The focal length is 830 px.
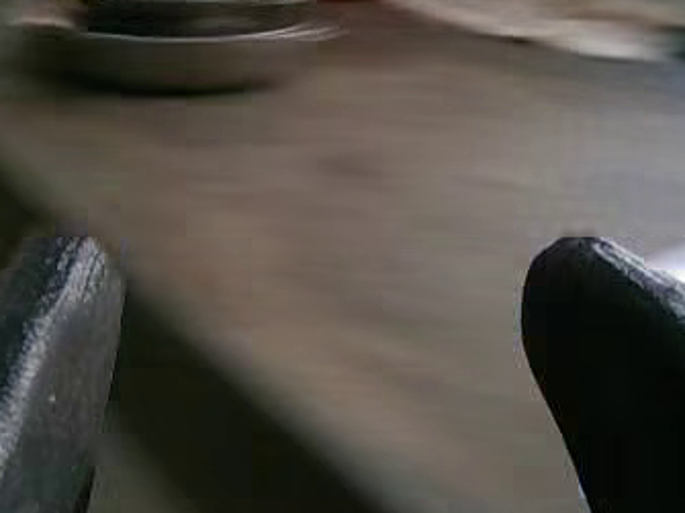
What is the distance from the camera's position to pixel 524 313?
0.353ft

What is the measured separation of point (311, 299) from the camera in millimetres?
245

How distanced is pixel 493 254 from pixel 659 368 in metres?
0.21

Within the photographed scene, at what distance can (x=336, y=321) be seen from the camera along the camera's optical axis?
0.770ft

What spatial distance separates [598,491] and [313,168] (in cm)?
26.3

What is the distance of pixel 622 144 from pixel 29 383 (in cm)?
39.5

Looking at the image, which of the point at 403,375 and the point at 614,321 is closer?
the point at 614,321

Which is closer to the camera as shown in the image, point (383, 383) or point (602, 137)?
point (383, 383)

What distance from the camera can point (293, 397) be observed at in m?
0.20

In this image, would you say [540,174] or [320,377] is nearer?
[320,377]

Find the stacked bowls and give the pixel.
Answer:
[172, 21]

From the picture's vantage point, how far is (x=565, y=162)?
38.6 cm

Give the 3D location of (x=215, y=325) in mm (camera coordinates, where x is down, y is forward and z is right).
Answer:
(19, 231, -36)

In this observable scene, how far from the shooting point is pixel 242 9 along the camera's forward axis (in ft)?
1.43

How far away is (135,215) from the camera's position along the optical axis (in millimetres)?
292

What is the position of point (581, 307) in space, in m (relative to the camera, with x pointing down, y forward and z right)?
(0.005, 0.093, 0.025)

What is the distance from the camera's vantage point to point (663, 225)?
32.9cm

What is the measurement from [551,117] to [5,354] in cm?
41.6
